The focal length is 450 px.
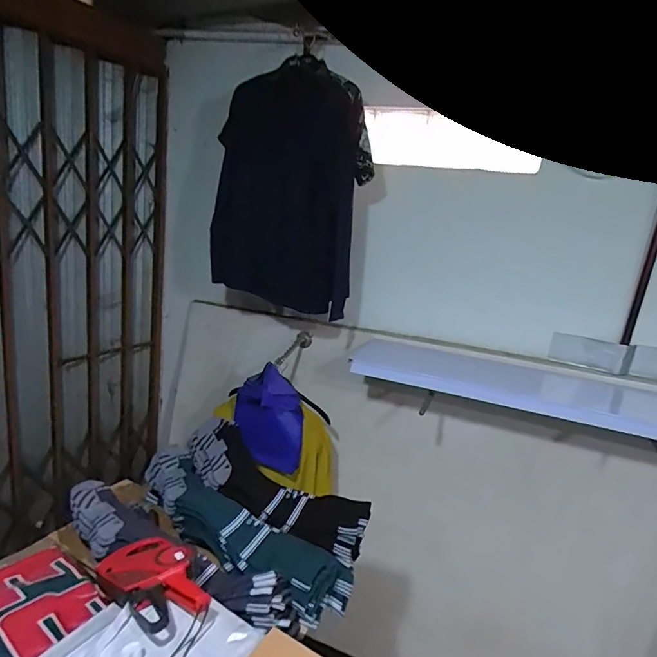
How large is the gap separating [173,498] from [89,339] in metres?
1.15

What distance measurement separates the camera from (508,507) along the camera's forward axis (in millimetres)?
1520

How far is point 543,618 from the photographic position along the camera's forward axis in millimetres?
1438

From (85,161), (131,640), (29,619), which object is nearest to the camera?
(131,640)

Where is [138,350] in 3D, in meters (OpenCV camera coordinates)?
(-0.866, 0.098, 2.027)

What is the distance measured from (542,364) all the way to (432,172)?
2.464 ft

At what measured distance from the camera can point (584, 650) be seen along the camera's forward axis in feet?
4.55

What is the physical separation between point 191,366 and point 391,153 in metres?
1.22

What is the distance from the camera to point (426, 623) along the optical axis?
1553mm

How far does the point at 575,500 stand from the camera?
1.44 m

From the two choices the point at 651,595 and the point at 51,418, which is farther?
the point at 51,418

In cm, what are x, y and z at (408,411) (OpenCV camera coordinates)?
(28.4, 29.6, 157.8)

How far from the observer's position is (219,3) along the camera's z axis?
1574 millimetres

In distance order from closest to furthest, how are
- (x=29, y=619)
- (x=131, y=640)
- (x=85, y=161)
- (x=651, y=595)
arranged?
1. (x=131, y=640)
2. (x=29, y=619)
3. (x=651, y=595)
4. (x=85, y=161)

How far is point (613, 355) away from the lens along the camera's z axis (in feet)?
4.56

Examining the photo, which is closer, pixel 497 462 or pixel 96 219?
pixel 497 462

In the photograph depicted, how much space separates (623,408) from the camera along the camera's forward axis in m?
1.44

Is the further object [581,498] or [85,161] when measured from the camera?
[85,161]

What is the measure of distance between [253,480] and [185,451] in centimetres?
24.0

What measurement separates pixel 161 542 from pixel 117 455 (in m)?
1.53

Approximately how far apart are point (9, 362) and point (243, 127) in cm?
126.9

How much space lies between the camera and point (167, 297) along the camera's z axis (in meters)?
2.02

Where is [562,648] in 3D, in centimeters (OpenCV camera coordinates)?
(74.1, 101.2, 140.9)
